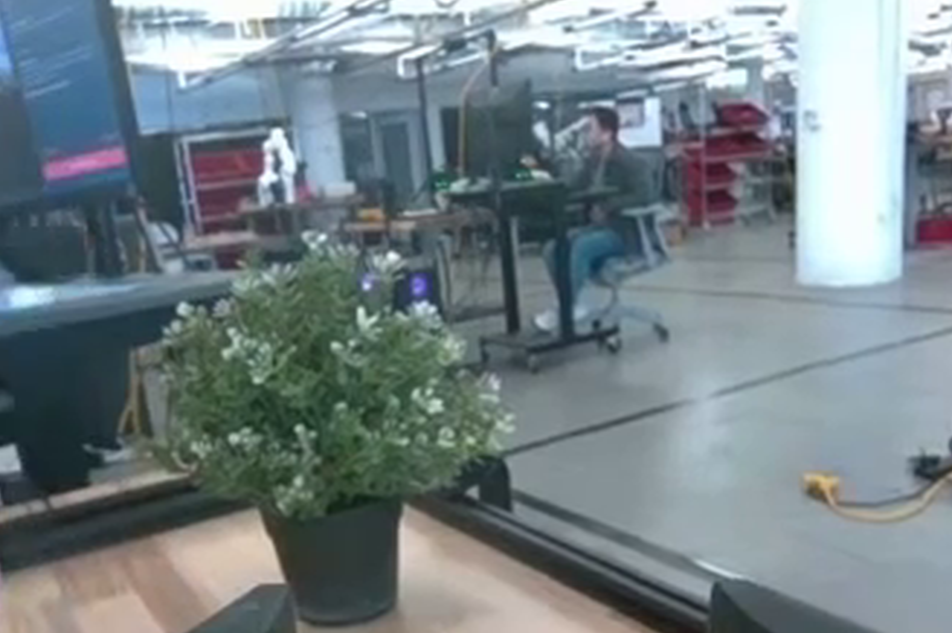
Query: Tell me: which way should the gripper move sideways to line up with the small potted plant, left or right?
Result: left
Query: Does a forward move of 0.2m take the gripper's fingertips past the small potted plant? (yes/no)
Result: No.
